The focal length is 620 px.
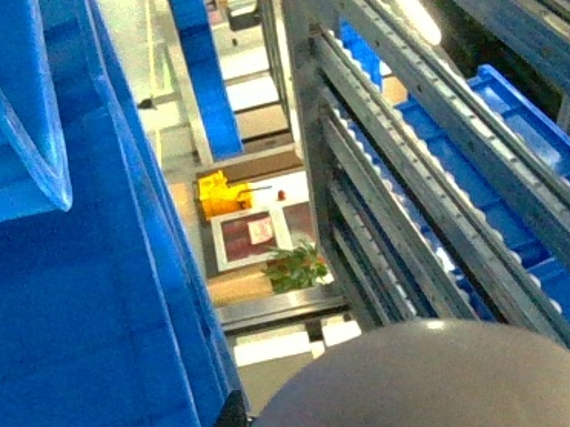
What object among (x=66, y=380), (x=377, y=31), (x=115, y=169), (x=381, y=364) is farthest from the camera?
(x=377, y=31)

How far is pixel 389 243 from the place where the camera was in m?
1.105

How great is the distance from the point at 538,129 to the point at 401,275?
34.1 centimetres

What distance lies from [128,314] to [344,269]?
0.970 meters

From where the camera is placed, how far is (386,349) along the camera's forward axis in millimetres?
82

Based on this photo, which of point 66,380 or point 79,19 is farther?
point 79,19

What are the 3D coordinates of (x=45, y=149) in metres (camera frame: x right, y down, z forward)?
(-0.071, -0.019, 0.180)

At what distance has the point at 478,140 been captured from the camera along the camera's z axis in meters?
0.636

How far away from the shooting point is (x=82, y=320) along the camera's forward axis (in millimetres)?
402

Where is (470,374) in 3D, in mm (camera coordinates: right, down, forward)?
(22, 20, 75)

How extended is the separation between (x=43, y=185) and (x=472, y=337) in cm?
11.7

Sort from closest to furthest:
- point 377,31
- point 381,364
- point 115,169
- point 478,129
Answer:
point 381,364 → point 115,169 → point 478,129 → point 377,31

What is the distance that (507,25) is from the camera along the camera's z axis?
1.726ft

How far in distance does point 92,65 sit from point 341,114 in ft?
1.836

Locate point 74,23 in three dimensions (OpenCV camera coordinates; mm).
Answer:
(-226, -203, 666)

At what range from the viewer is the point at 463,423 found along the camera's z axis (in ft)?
0.232

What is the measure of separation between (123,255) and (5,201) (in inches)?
11.04

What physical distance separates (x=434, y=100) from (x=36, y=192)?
0.590 metres

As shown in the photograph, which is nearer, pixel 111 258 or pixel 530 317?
pixel 111 258

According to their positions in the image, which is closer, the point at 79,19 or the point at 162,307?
the point at 162,307

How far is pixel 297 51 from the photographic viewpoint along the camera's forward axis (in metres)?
1.042

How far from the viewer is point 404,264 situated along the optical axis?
107.1cm

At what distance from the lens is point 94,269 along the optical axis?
1.418 feet
